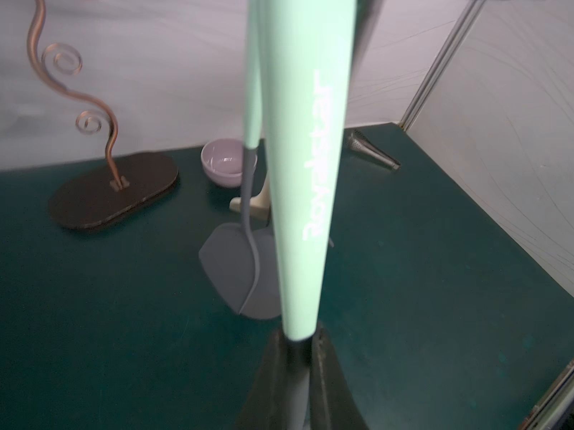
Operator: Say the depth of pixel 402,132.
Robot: 31.6 inches
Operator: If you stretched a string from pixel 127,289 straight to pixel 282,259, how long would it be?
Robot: 16.4 inches
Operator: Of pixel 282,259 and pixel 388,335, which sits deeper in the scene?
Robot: Pixel 388,335
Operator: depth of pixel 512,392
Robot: 15.5 inches
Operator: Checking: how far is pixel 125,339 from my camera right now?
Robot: 13.9 inches
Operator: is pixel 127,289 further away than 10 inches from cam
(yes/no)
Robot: Yes
